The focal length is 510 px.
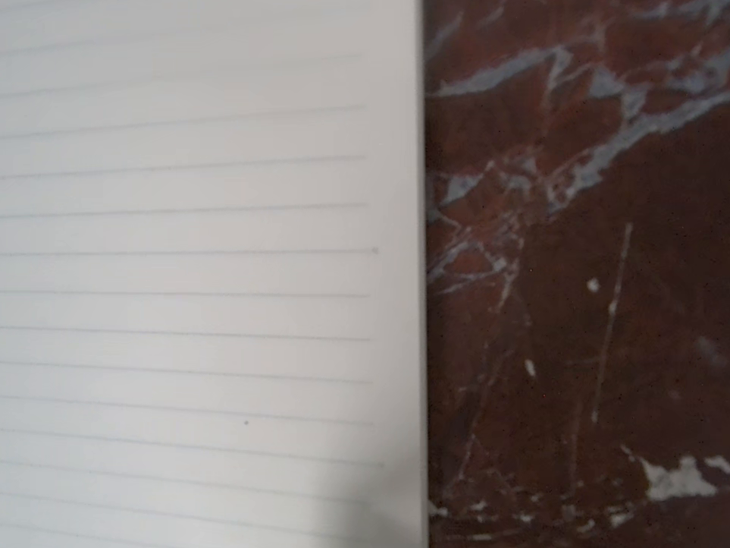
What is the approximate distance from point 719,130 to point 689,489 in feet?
0.197

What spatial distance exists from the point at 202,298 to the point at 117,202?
27 millimetres

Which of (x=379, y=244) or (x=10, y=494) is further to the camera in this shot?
(x=10, y=494)

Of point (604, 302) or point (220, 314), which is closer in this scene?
point (604, 302)

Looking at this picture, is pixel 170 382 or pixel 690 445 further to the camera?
pixel 170 382

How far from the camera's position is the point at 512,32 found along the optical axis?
0.094 meters

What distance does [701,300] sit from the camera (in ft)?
0.283

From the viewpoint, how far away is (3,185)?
0.128 m

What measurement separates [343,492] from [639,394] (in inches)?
2.45

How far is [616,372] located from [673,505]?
0.086 ft

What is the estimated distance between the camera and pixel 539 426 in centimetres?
9.6

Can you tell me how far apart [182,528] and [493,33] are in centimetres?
12.1

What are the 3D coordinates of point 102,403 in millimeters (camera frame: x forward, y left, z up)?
(124, 61, -29)

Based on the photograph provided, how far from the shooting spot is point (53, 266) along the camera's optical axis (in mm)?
124

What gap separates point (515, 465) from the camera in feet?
0.323

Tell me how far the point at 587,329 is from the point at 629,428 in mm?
19

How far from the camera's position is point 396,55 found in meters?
0.096

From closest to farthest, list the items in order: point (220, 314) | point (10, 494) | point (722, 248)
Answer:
point (722, 248) → point (220, 314) → point (10, 494)

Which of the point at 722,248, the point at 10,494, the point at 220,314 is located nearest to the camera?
the point at 722,248

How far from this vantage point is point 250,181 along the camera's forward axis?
0.352 feet

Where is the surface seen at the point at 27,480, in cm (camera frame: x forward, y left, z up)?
(13.3, 8.5, -4.9)

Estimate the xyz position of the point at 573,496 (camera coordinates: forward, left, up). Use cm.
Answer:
(9.5, -4.1, -4.1)

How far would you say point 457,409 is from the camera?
0.333ft
